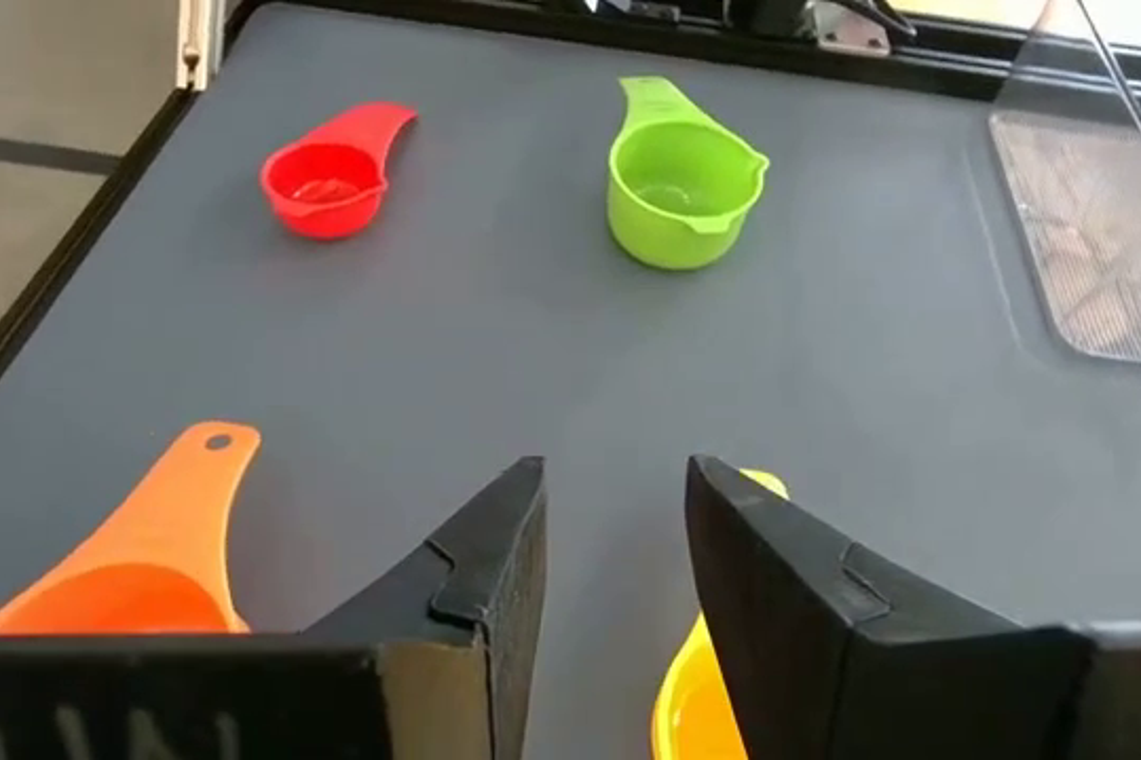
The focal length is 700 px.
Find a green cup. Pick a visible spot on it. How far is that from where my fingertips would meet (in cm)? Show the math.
Where the fingertips would meet: pixel (629, 498), depth ≈ 10.9 cm
Green cup: pixel (685, 169), depth ≈ 39.8 cm
Forward = object depth − fingertip depth = 39.8 − 10.9 = 28.9 cm
Right of the fingertips ≈ 6.0 cm
Down from the fingertips ≈ -13.9 cm
Distance = √(forward² + right² + down²) = √(28.9² + 6.0² + (-13.9)²) = 32.6 cm
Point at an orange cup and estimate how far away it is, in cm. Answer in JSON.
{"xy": [140, 579], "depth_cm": 22.6}
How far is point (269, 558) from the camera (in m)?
0.282
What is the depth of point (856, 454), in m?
0.328
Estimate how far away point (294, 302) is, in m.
0.351
